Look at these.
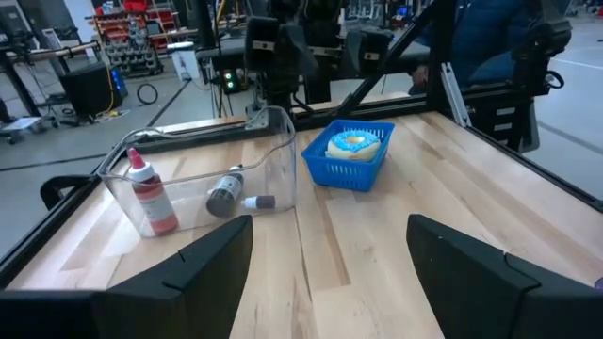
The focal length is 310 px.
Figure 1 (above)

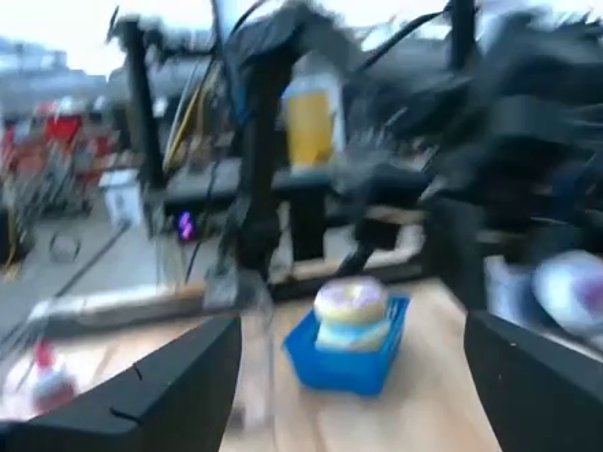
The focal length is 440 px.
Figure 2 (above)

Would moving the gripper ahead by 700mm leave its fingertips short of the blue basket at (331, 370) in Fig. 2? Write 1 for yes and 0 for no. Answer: 0
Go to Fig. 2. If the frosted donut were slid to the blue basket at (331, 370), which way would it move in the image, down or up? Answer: Down.
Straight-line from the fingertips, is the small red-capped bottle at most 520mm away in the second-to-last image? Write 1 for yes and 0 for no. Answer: 1
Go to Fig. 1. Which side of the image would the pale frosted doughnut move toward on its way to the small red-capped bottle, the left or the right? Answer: Left.
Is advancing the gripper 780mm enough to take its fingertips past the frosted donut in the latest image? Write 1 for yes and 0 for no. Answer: 1
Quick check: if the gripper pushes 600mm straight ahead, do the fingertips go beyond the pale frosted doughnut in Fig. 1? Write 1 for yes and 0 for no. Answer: 1
